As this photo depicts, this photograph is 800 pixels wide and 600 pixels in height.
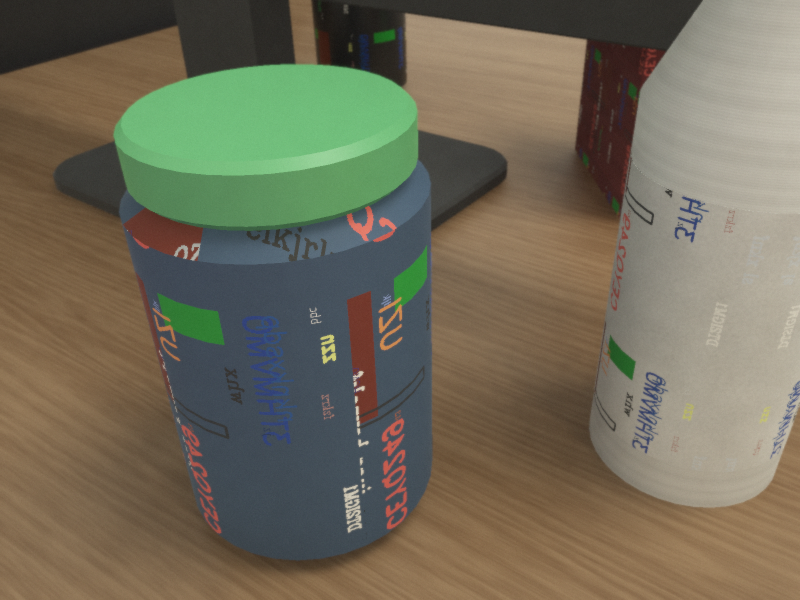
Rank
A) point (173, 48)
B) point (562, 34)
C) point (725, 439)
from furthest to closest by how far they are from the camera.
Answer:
point (173, 48) → point (562, 34) → point (725, 439)

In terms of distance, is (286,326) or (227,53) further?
(227,53)

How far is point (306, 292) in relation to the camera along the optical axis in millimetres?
154

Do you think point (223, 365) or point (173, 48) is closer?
point (223, 365)

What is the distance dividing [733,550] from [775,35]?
0.136 m

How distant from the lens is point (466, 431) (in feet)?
0.813

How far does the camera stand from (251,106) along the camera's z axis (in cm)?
16.7

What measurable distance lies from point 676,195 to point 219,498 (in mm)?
139

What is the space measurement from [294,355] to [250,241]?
0.028 meters

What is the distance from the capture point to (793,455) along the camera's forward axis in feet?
0.770

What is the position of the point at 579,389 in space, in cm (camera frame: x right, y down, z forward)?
(6.4, 3.2, 26.4)

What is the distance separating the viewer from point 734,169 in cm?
16.3

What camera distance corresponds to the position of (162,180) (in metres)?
0.146

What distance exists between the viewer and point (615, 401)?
0.721ft

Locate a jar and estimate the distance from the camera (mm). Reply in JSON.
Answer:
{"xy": [288, 297], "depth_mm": 153}

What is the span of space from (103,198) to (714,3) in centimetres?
31.5

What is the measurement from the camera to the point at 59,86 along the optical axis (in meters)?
0.580

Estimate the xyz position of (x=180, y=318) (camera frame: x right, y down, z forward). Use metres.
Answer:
(-0.048, 0.004, 0.162)
